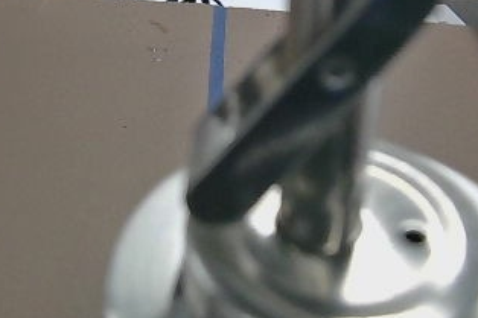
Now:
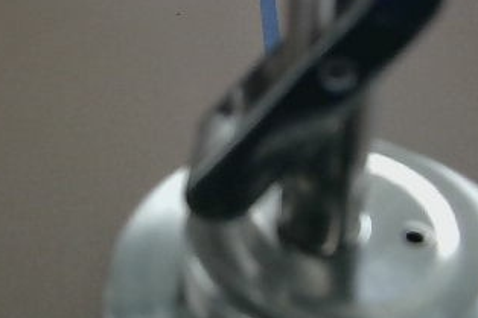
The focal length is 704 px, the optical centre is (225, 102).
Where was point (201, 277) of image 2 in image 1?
moved
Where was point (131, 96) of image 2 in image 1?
[63, 212]
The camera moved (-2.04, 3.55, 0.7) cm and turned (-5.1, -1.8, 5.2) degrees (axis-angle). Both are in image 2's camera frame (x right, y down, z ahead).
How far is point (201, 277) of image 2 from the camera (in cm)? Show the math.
In image 1: it moved, so can't triangulate
Estimated depth ≈ 15.1 cm
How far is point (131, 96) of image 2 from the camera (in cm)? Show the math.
In image 1: (63, 212)
Lens distortion: small
With the camera's turn undone = (63, 212) rotated by (5.1, 1.8, -5.2) degrees = (95, 161)
Disparity in y = 161 - 96 = 65 px
Pixels from centre = 161 - 102 = 59 px
Depth = (focal length * move down - pixels from centre * move ahead) / disparity = (704 * 3.55 - 59 * 0.7) / 65 = (2499.2 - 41.3) / 65 = 2457.9 / 65 = 37.8 cm
